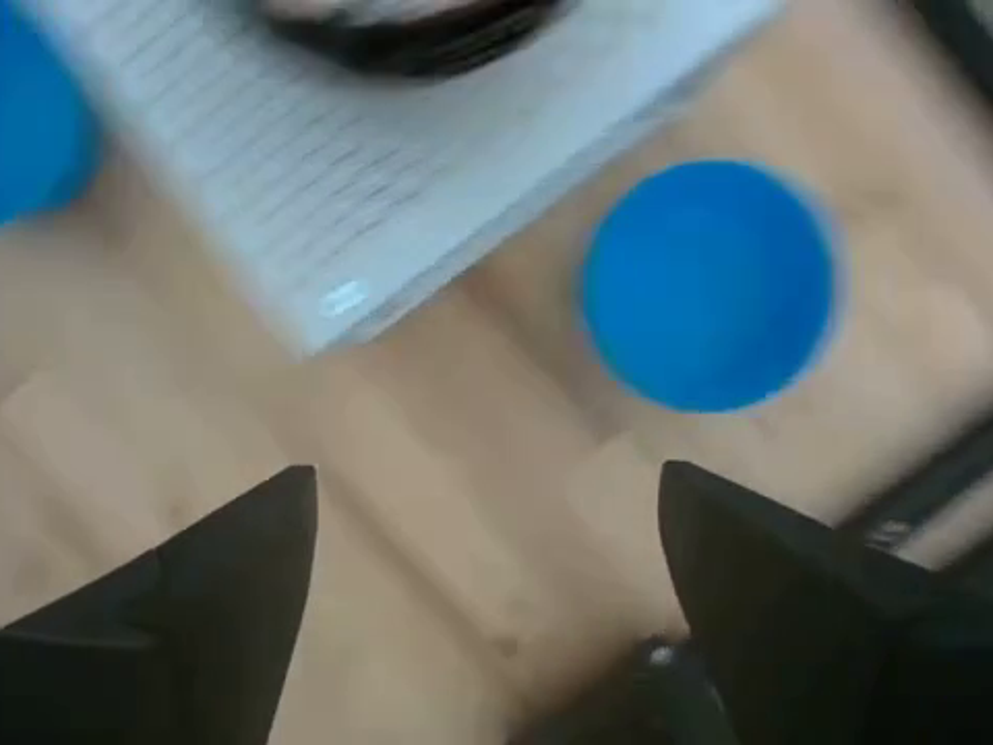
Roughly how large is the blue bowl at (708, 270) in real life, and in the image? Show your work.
Real span ~ 12.1 cm
Edge pixels: (582, 286), (834, 286)
Span in pixels = 834 - 582 = 252 px
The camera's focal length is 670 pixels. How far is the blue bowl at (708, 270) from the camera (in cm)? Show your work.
Distance from the camera = focal length * real span / span in pixels = 670 * 12.1 / 252 = 32.2 cm
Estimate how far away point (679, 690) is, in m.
0.356
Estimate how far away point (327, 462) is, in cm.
38.1
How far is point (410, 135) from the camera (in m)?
0.229
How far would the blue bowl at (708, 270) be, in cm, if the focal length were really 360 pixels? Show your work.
Distance from the camera = focal length * real span / span in pixels = 360 * 12.1 / 252 = 17.3 cm
